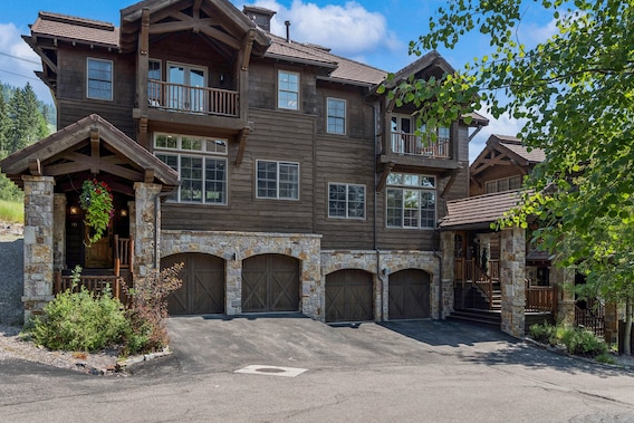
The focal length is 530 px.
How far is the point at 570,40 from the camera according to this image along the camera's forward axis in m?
6.11

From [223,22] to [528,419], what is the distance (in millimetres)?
13927

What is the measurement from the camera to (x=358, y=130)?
20.2 metres

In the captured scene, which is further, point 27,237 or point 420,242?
point 420,242

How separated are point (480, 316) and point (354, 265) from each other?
5047 mm

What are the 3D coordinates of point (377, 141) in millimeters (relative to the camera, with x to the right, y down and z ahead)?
(2356, -2733, 20420)

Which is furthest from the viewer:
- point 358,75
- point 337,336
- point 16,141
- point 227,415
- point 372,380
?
point 16,141

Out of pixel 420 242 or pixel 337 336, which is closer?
pixel 337 336

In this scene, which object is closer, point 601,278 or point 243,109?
point 601,278

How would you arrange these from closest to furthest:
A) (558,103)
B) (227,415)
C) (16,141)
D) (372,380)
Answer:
1. (558,103)
2. (227,415)
3. (372,380)
4. (16,141)

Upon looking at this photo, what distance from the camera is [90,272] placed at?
14633 millimetres

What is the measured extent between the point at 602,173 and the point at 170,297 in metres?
14.0

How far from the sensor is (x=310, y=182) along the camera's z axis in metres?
18.9

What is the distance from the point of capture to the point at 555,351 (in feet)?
54.8

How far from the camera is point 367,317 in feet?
66.6

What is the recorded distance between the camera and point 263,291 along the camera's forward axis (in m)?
18.2

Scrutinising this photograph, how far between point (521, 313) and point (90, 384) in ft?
46.3

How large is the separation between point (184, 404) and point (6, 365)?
3.70 m

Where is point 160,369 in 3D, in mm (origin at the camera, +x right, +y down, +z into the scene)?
(-3163, 3193, 10558)

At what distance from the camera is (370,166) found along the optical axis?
20413 millimetres

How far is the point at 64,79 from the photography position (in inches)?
623

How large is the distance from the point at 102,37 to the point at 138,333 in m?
10.5

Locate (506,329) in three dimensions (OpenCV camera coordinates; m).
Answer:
(6.48, 4.05, 18.28)
